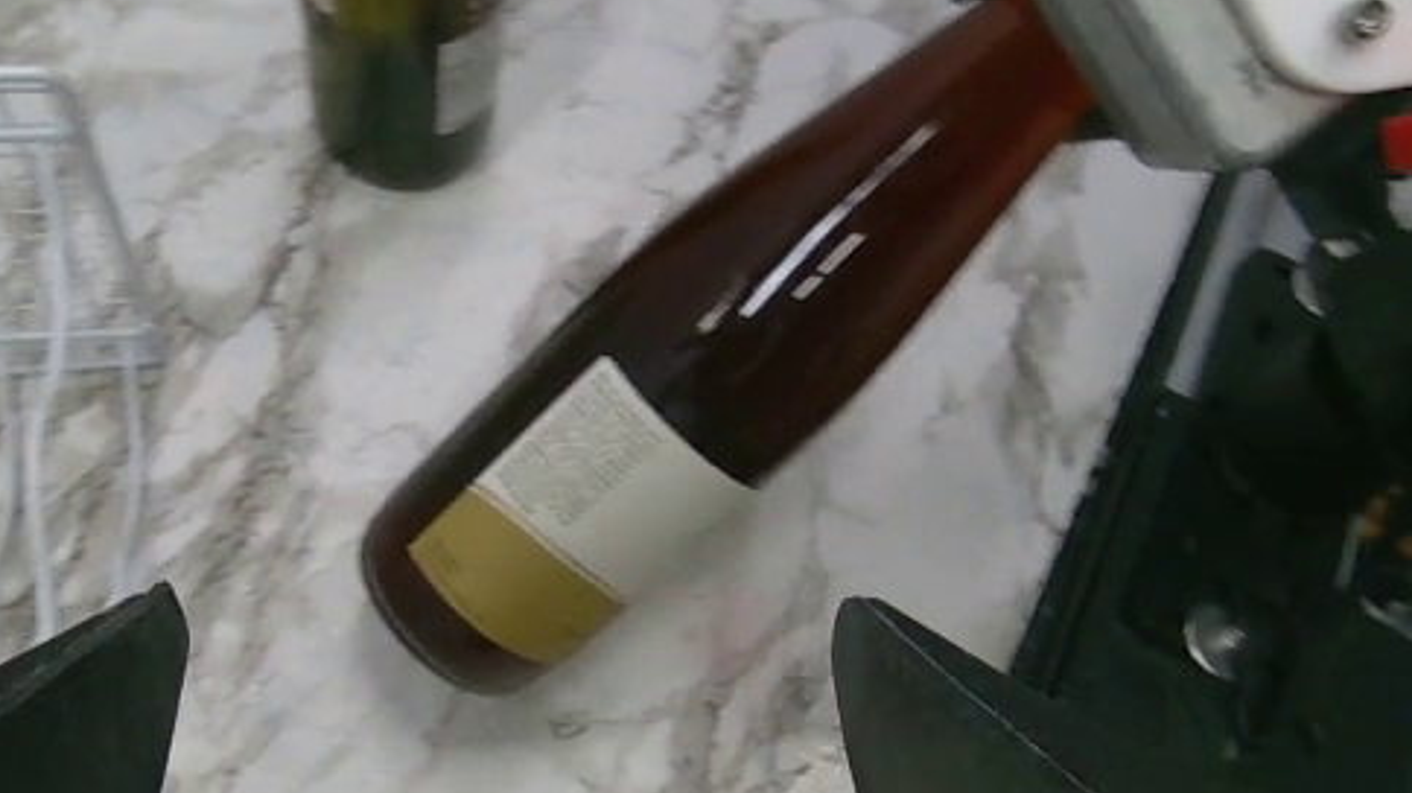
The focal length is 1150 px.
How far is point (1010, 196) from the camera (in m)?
0.28
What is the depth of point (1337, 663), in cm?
41.9
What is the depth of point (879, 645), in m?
0.13
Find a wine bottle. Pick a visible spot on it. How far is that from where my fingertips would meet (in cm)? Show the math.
Where the fingertips would meet: at (506, 625), depth ~ 14.9 cm
Wine bottle: at (765, 304), depth ~ 28.1 cm
Forward = object depth - fingertip depth = 28.1 - 14.9 = 13.2 cm
Right of the fingertips ~ 5.8 cm
Down from the fingertips ~ -6.2 cm
Total distance = sqrt(forward**2 + right**2 + down**2) = sqrt(13.2**2 + 5.8**2 + (-6.2)**2) = 15.7 cm
